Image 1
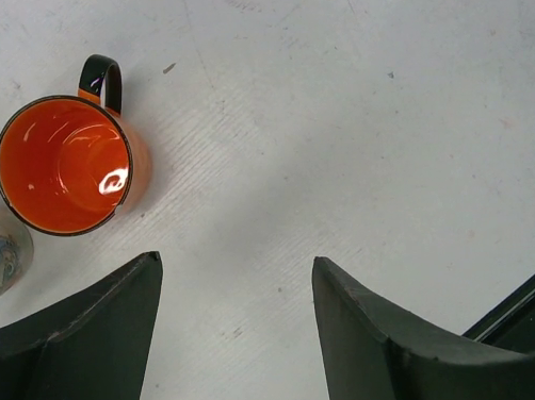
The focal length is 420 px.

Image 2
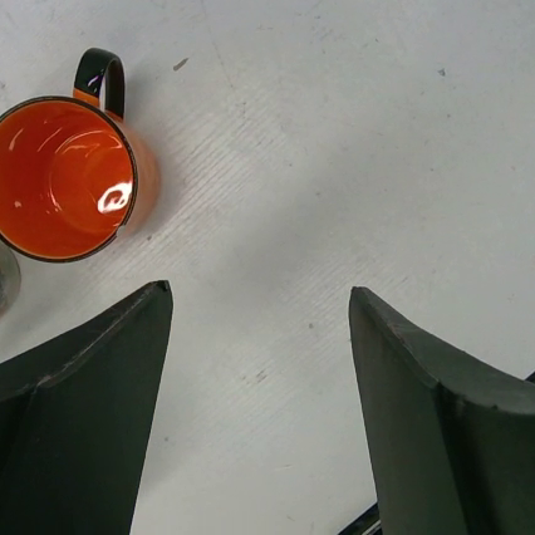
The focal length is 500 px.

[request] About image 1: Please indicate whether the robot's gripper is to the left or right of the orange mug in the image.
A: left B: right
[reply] B
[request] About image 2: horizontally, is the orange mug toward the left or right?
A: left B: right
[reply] A
